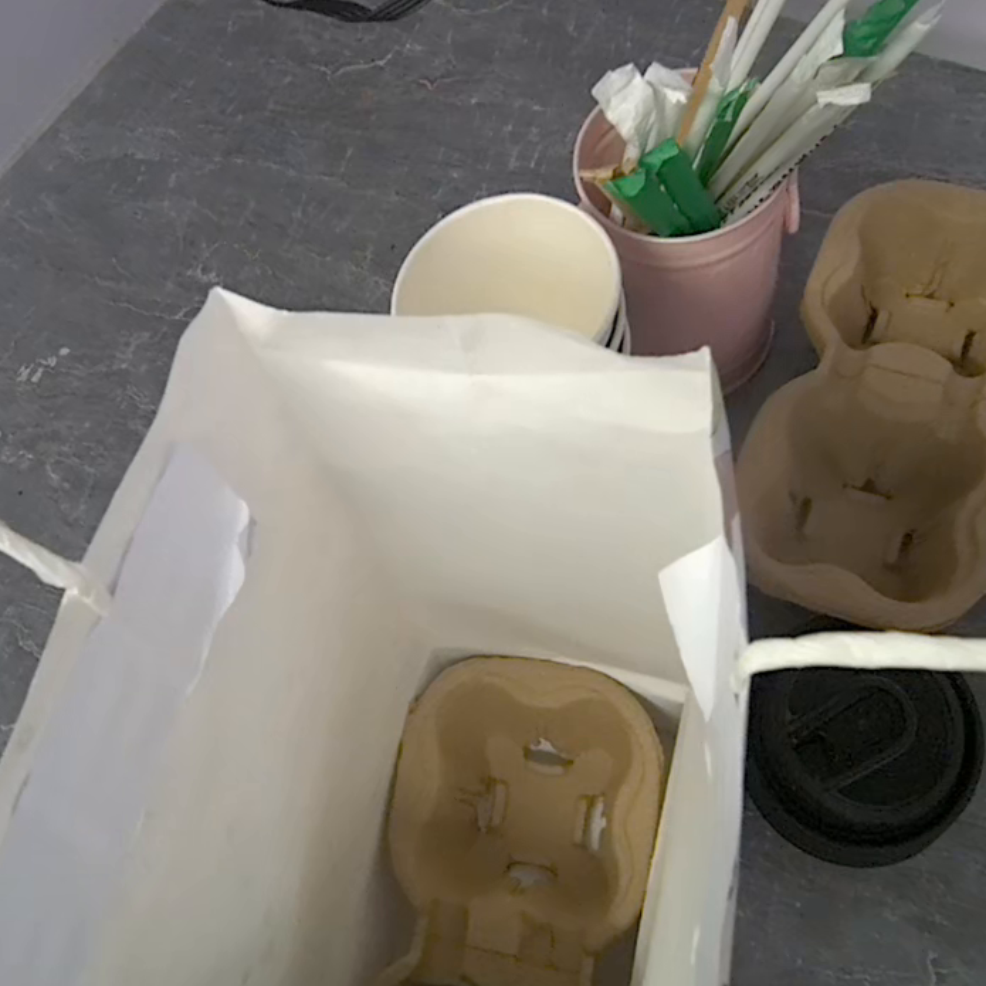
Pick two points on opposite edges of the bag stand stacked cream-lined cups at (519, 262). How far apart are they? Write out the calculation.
Real size ≈ 8.3 cm
Opposite edges: (413, 248), (618, 275)
Apparent size = √((618 - 413)² + (275 - 248)²) = 207 px
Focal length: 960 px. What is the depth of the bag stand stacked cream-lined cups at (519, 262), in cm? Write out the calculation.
Depth = focal length · real size / apparent size = 960 · 8.3 / 207 = 38.5 cm
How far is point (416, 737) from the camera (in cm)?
39.6
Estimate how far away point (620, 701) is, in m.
0.380
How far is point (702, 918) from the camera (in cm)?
15.7
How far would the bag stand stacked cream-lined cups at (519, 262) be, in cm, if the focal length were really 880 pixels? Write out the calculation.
Depth = focal length · real size / apparent size = 880 · 8.3 / 207 = 35.3 cm
